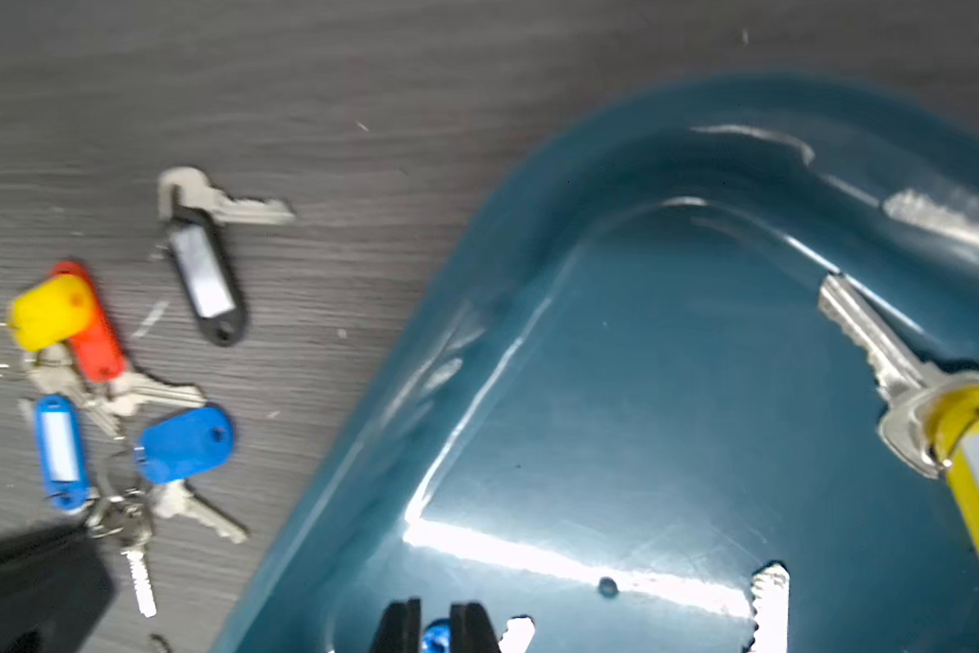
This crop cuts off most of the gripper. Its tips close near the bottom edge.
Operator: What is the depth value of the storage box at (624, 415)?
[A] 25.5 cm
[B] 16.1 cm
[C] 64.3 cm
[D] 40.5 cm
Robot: B
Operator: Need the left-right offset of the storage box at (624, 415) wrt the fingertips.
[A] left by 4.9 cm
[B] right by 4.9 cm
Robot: B
